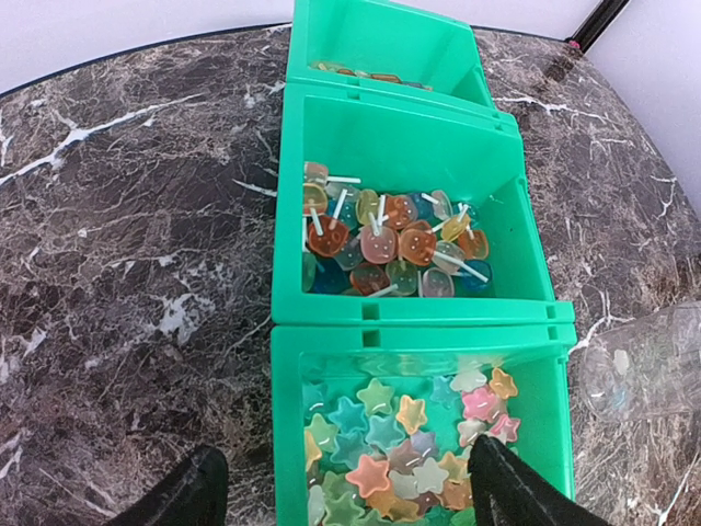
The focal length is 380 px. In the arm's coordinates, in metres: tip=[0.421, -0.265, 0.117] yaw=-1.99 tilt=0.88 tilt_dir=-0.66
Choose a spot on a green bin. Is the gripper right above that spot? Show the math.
Green bin: at (340, 358)
Where the gripper would land: (301, 448)
Error right in the picture: about 0.006 m
Error up in the picture: about 0.036 m
Picture right, in the arm's axes = (cos(yaw), sin(yaw)) = (cos(-1.99), sin(-1.99)) = (-0.407, -0.913)
Picture up, in the arm's axes = (-sin(yaw), cos(yaw)) = (0.913, -0.407)
Move = error right * picture right + error up * picture up = 0.006 * (-0.407, -0.913) + 0.036 * (0.913, -0.407) = (0.030, -0.020) m
Target = tip + move = (0.421, -0.265) + (0.030, -0.020) = (0.451, -0.285) m
Length of the move = sqrt(0.030^2 + (-0.020)^2) = 0.036 m
Lined up (within 0.02 m)? 0.036 >= 0.02, so no
